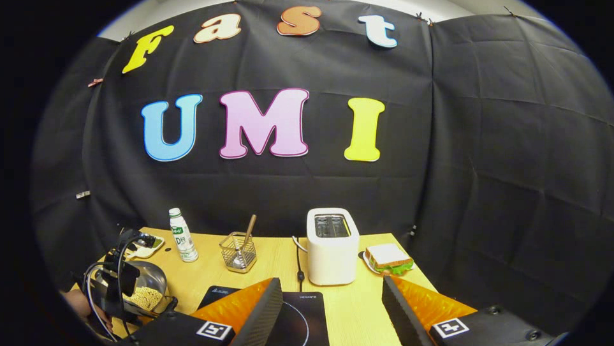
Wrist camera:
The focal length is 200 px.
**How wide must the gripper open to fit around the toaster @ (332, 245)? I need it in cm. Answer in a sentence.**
To grasp the toaster @ (332, 245), the gripper must open about 12.0 centimetres.

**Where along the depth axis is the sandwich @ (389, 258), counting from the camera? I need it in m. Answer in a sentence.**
The estimated depth of the sandwich @ (389, 258) from the camera is 0.534 metres.

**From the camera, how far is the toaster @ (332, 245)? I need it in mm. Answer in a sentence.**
In camera coordinates, the toaster @ (332, 245) has a depth of 450 millimetres.

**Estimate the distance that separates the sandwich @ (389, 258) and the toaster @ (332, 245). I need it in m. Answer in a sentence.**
The direct distance between the sandwich @ (389, 258) and the toaster @ (332, 245) works out to 0.199 metres.

